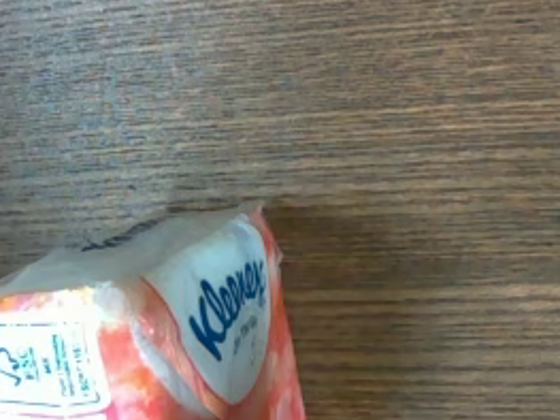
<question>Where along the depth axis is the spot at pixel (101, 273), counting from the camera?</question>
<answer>0.090 m.</answer>
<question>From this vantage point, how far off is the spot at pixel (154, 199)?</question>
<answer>0.139 m.</answer>
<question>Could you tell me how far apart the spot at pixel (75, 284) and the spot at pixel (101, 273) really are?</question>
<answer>0.004 m.</answer>
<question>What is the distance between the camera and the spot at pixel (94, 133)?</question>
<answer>0.140 m.</answer>
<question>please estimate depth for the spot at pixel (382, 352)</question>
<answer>0.132 m.</answer>
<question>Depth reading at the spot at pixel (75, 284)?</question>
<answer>0.087 m.</answer>
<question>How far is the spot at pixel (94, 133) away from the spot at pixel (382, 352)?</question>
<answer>0.071 m.</answer>
